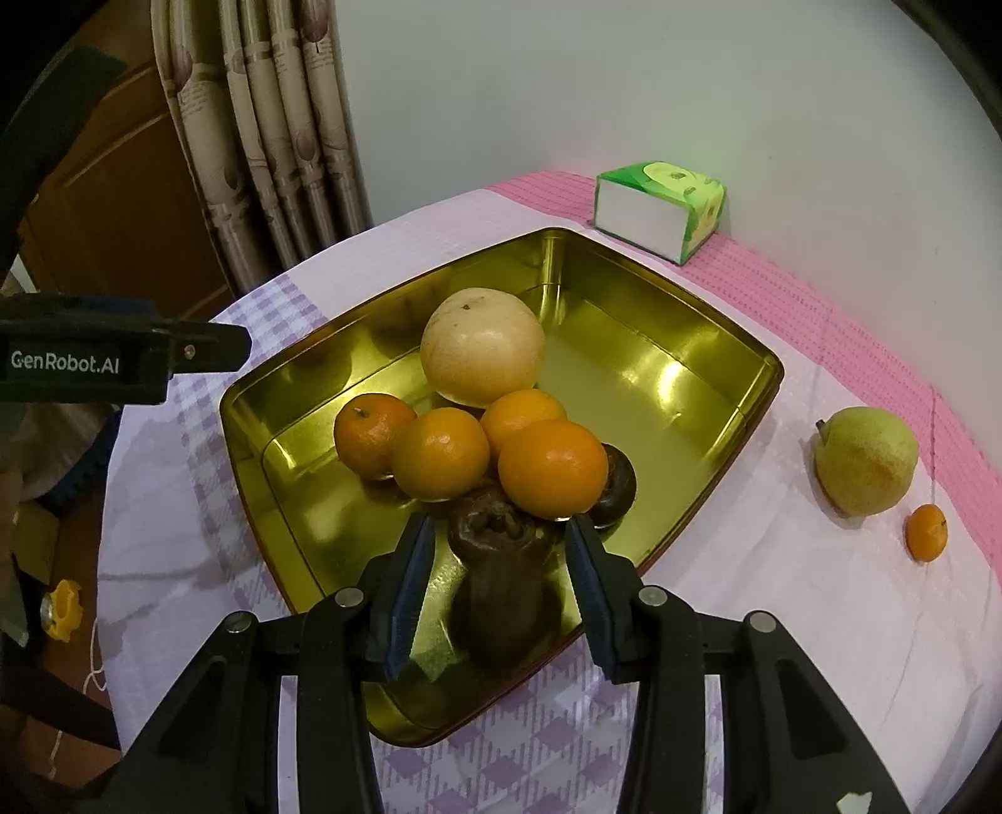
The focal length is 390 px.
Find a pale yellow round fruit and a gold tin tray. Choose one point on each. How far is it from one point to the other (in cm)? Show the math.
Pale yellow round fruit: pixel (481, 343), depth ≈ 17.2 cm
Gold tin tray: pixel (645, 365), depth ≈ 22.3 cm
Difference across the image ≈ 9.7 cm
Depth difference = 22.3 - 17.2 = 5.1 cm
Total distance = sqrt(difference across the image^2 + depth difference^2) = sqrt(9.7^2 + 5.1^2) = 11.0 cm
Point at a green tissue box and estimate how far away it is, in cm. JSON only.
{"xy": [662, 207], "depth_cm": 27.3}
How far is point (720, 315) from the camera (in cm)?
17.9
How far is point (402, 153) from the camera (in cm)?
67.9
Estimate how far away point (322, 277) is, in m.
0.295
